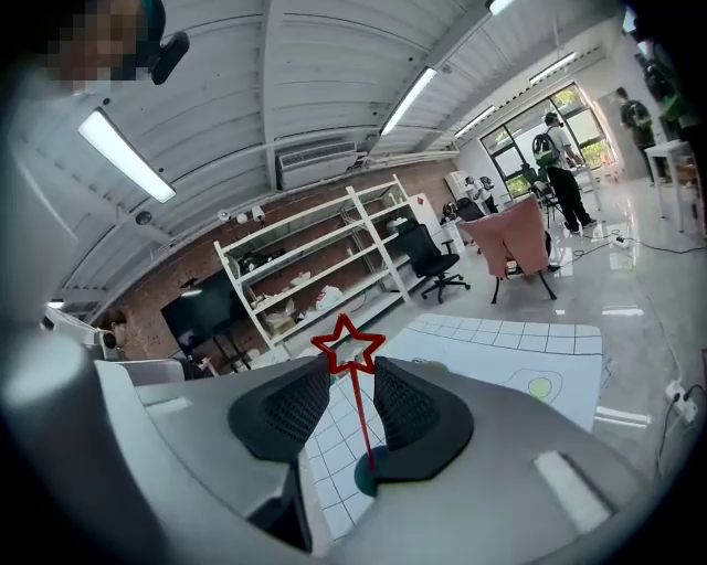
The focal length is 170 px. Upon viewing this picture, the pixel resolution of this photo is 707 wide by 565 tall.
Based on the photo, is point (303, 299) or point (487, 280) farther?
point (303, 299)

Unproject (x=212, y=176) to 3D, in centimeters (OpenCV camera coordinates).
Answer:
(-189.3, -138.1, 161.9)

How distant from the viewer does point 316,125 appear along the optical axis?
5.892 feet

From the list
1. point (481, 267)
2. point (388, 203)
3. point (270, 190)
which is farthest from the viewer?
point (388, 203)

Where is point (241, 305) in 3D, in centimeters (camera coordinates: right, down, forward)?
(-145.8, 34.1, 191.0)

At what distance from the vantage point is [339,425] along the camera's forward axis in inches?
14.57

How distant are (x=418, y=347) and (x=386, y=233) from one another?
9.355 feet

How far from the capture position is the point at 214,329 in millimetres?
1784

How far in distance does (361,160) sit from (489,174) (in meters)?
4.219

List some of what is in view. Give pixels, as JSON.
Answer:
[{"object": "star stick", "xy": [361, 415]}]

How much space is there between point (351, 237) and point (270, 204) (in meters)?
1.549

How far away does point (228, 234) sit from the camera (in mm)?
2296

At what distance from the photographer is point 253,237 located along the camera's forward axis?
1881 millimetres

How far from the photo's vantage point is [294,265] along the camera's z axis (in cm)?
260.0

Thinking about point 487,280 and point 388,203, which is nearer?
point 487,280

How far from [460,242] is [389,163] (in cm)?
234.9

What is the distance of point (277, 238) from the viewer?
2.469 metres

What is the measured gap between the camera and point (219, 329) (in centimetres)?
180.5
